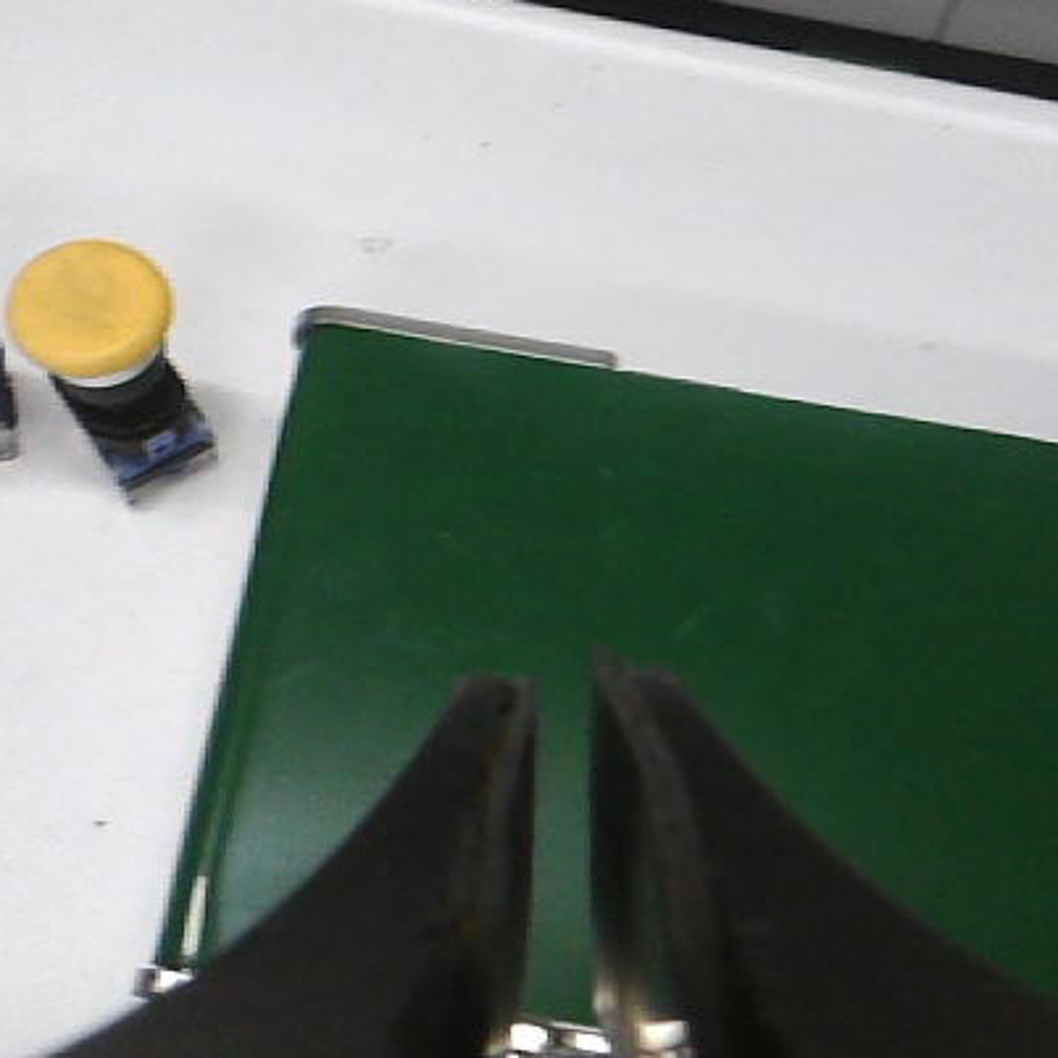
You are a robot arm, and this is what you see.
To grasp the cap at column 90, row 306, the gripper must open about 37 mm.
Seen from the camera, the cap at column 90, row 306 lies at a depth of 311 mm.
